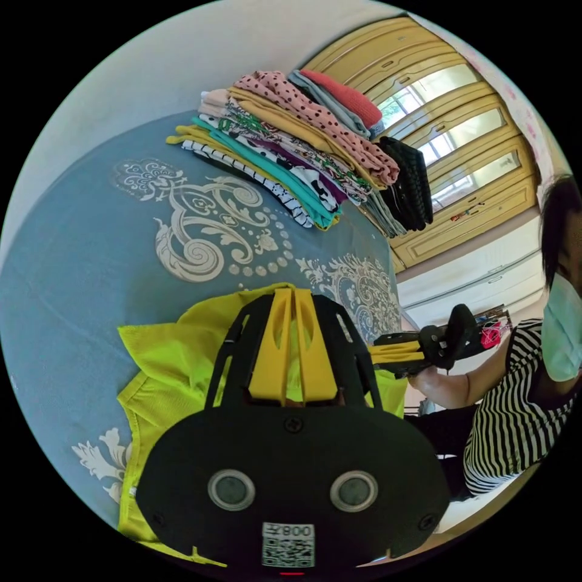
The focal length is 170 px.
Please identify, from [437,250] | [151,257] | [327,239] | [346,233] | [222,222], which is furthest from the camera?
[437,250]

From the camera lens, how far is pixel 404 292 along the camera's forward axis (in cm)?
193.0

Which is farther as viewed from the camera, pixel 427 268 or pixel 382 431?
pixel 427 268

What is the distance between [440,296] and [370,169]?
2.441 m

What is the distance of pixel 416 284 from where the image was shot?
1.760 m

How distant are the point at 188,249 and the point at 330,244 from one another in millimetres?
348

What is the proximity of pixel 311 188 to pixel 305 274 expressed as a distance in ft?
0.577

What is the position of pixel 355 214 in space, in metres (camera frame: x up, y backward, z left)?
(0.356, -0.661, -0.268)

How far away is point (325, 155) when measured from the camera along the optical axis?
0.794ft

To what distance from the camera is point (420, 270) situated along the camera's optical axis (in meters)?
1.600

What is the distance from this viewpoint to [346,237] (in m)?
0.519

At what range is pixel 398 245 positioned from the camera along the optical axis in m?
1.463

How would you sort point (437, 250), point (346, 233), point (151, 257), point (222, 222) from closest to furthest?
1. point (151, 257)
2. point (222, 222)
3. point (346, 233)
4. point (437, 250)

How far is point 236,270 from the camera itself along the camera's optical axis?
0.252 m

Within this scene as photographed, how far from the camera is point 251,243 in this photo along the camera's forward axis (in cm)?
28.4

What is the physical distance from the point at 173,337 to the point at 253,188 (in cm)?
34.8

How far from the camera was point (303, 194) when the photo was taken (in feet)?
1.007

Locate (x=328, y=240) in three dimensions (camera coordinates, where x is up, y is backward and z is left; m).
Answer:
(0.153, -0.440, -0.093)

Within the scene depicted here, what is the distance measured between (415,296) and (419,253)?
73.9 cm

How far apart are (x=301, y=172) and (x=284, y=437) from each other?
0.370 m

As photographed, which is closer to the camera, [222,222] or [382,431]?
[382,431]

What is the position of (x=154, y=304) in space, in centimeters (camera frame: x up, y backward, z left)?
(-0.9, -16.5, 16.8)
